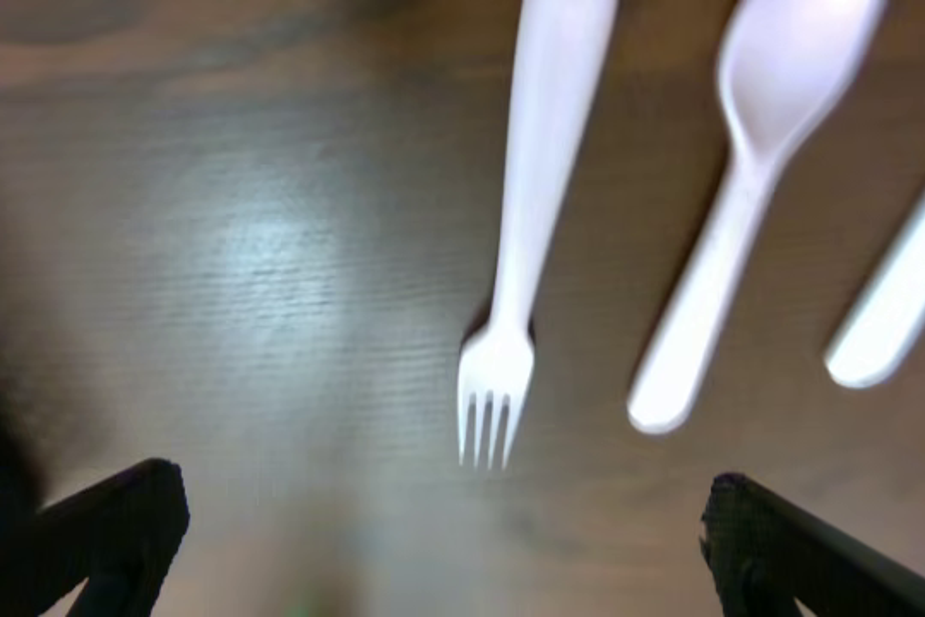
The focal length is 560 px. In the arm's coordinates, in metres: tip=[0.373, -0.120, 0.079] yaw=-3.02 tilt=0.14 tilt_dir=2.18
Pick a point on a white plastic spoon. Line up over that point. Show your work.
White plastic spoon: at (797, 41)
Where the gripper would land: (423, 264)
Error right in the picture: about 0.090 m
Error up in the picture: about 0.065 m
Picture right, in the arm's axes = (cos(yaw), sin(yaw)) = (cos(-3.02), sin(-3.02)) = (-0.993, -0.121)
Picture up, in the arm's axes = (-sin(yaw), cos(yaw)) = (0.121, -0.993)
Move = error right * picture right + error up * picture up = 0.090 * (-0.993, -0.121) + 0.065 * (0.121, -0.993) = (-0.082, -0.075) m
Target = tip + move = (0.373, -0.120) + (-0.082, -0.075) = (0.291, -0.195) m
Length of the move = sqrt((-0.082)^2 + (-0.075)^2) = 0.111 m
Lined up before moving (within 0.02 m)? 0.111 >= 0.02, so no
